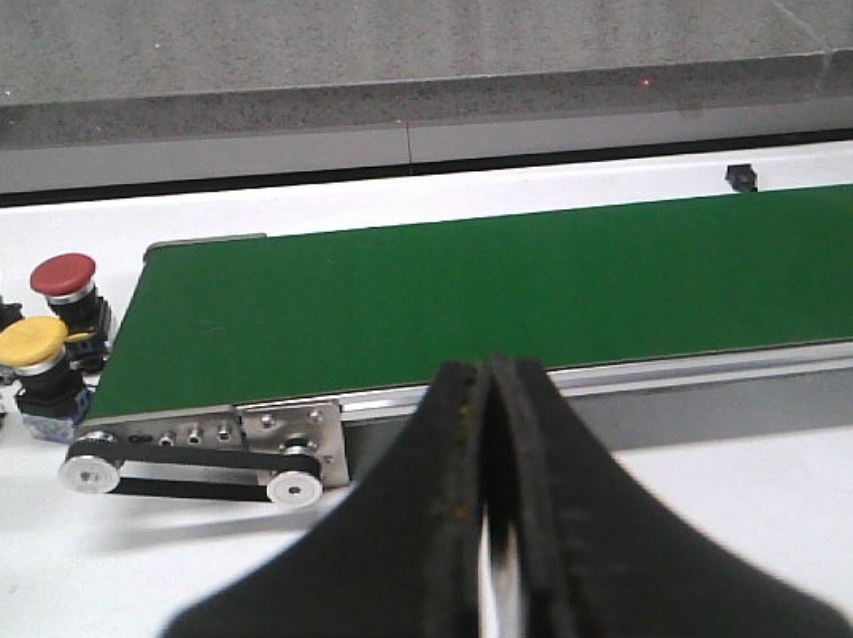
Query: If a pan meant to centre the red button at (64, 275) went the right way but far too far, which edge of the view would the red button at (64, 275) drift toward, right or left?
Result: right
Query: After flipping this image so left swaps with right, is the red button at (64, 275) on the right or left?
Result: right
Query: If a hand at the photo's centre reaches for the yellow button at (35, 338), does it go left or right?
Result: left
